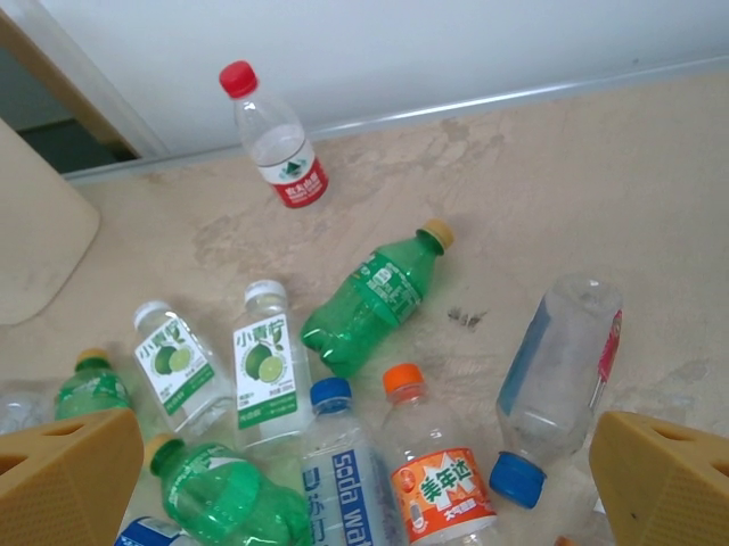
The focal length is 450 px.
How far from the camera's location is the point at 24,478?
0.065 m

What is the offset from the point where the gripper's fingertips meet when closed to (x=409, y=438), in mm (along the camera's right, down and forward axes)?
(31, 78, 205)

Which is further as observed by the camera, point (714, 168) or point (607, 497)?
point (714, 168)

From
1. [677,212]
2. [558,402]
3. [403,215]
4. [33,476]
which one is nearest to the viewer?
[33,476]

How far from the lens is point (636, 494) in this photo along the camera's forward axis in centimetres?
8.0

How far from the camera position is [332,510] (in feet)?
0.924

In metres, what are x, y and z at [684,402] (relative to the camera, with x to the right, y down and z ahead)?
(0.218, 0.089, 0.301)

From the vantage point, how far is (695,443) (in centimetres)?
7.5

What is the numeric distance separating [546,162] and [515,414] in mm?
275

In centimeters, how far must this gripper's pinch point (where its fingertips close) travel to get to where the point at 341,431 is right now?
23.7

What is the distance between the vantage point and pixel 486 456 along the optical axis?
32.3 cm

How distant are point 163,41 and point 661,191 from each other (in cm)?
63.6

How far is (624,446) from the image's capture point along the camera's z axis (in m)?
0.083

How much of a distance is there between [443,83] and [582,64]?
0.567 feet

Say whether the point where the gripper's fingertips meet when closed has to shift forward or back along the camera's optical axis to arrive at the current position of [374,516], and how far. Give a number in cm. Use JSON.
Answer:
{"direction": "forward", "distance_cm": 18.1}

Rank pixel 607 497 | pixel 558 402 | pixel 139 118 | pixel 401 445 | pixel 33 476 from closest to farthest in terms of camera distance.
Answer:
1. pixel 33 476
2. pixel 607 497
3. pixel 558 402
4. pixel 401 445
5. pixel 139 118

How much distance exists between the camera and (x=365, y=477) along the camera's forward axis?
290mm

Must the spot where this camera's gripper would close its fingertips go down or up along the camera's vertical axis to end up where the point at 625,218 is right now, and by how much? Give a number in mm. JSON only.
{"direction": "up", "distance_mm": 79}

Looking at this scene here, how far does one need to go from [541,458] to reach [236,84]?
0.380 m

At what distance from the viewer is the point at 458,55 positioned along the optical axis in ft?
1.875

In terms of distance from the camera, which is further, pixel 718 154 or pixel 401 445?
pixel 718 154

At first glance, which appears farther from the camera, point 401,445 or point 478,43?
point 478,43

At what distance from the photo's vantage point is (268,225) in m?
0.535

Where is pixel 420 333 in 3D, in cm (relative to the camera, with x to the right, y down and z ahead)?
(5.2, 5.6, 39.3)

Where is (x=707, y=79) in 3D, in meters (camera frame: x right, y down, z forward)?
(0.345, -0.191, 0.444)

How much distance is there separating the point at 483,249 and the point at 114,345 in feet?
1.375

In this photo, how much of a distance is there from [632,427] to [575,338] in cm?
23.7
